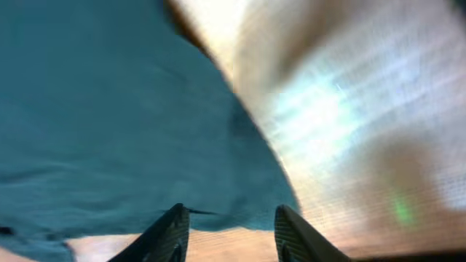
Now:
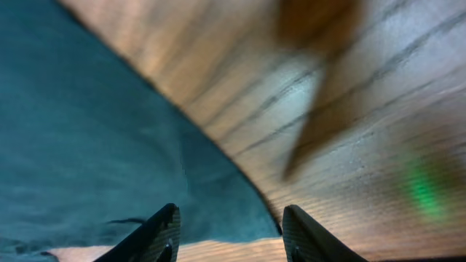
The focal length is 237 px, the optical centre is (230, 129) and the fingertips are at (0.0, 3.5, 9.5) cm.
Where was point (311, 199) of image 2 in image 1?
[324, 198]
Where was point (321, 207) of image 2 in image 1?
[330, 205]
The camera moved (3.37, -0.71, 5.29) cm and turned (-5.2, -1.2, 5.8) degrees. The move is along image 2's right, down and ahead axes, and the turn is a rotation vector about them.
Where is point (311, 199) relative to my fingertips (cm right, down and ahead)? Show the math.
Same point in image 1: (324, 198)
Lens distortion: small
Without the rotation = (324, 198) rotated by (5.2, 1.2, -5.8) degrees = (333, 166)
Shift in y = 166 - 199 = -33 px
Pixels from centre = 166 - 129 = 37 px
Depth = (focal length * move down - pixels from centre * move ahead) / shift = (237 * (-0.71) - 37 * 5.29) / (-33) = (-168.27 - 195.73) / (-33) = -364 / (-33) = 11.0 cm
Right of the camera = (x - centre x) * depth / focal length = (311 - 230) * 11.0 / 237 = 3.8 cm
Down from the camera = (y - centre y) * depth / focal length = (199 - 129) * 11.0 / 237 = 3.2 cm
From the fingertips = (right, down, depth) - fingertips = (3.8, 3.2, 11.0) - (0.0, 3.5, 9.5) = (3.8, -0.3, 1.5) cm
Between the fingers? no
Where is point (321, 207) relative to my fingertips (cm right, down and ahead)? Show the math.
Same point in image 1: (330, 205)
Lens distortion: small
Without the rotation = (330, 205) rotated by (5.2, 1.2, -5.8) degrees = (340, 172)
Shift in y = 172 - 207 = -35 px
Pixels from centre = 172 - 129 = 43 px
Depth = (focal length * move down - pixels from centre * move ahead) / shift = (237 * (-0.71) - 43 * 5.29) / (-35) = (-168.27 - 227.47) / (-35) = -395.74 / (-35) = 11.3 cm
Right of the camera = (x - centre x) * depth / focal length = (321 - 230) * 11.3 / 237 = 4.3 cm
Down from the camera = (y - centre y) * depth / focal length = (207 - 129) * 11.3 / 237 = 3.7 cm
From the fingertips = (right, down, depth) - fingertips = (4.3, 3.7, 11.3) - (0.0, 3.5, 9.5) = (4.3, 0.2, 1.8) cm
Between the fingers? no
